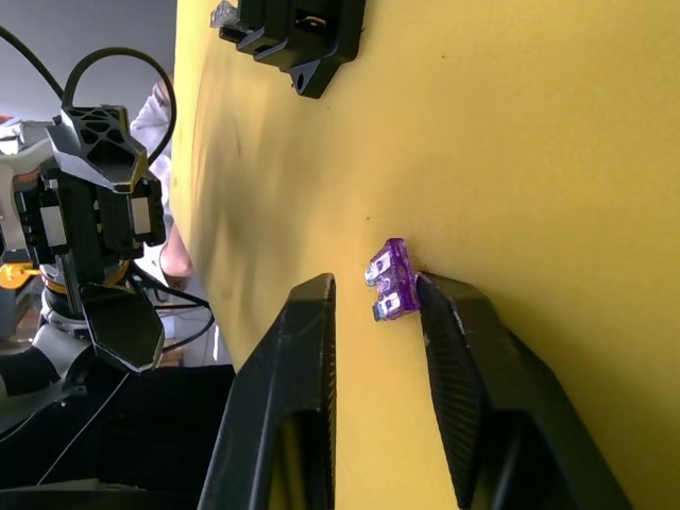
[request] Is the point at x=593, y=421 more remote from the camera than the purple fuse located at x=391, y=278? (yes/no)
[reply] no
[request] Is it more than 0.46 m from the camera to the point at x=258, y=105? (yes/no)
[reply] no
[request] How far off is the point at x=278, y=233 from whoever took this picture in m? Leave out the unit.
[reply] 0.18
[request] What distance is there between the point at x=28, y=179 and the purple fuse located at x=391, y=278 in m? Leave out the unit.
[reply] 0.18
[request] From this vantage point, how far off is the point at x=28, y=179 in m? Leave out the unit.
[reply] 0.19
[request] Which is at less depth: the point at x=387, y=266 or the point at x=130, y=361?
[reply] point at x=387, y=266
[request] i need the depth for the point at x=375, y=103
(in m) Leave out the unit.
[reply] 0.11
